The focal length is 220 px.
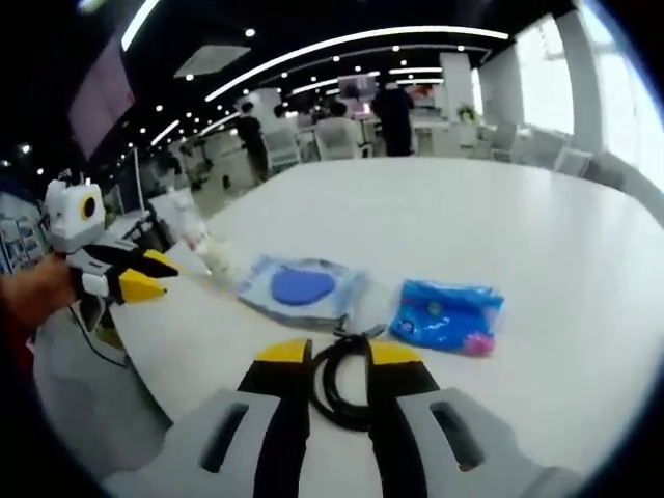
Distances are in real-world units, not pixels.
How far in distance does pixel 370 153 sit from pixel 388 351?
275.5 cm

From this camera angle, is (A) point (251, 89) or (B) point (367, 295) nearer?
(B) point (367, 295)

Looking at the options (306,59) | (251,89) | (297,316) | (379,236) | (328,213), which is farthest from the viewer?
(251,89)

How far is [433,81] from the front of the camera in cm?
396.4

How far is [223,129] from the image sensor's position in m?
4.402

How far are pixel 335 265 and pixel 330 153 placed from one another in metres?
2.673

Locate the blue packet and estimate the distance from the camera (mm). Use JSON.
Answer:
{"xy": [448, 314], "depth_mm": 231}

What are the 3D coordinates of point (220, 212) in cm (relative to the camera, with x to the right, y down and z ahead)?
(-46.3, -13.2, 79.2)

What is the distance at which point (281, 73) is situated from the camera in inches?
157.29

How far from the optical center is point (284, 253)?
0.441 meters

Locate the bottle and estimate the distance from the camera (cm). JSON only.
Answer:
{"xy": [198, 236], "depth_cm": 38.2}

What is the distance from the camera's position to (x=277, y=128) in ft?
8.418

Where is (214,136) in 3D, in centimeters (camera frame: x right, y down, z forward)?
(-296.9, -265.1, 430.2)

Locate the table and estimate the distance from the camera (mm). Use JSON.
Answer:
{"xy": [467, 208], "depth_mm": 466}

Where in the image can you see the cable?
[349,381]

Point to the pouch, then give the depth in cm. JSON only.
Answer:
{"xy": [303, 286], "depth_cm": 33.0}

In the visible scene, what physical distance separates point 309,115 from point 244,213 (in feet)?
10.709

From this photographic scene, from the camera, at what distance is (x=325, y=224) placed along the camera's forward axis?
20.26 inches

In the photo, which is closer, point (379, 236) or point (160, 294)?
point (160, 294)

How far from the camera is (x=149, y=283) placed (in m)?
0.148

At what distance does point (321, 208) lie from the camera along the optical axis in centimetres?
60.4

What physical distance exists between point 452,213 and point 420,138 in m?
2.736
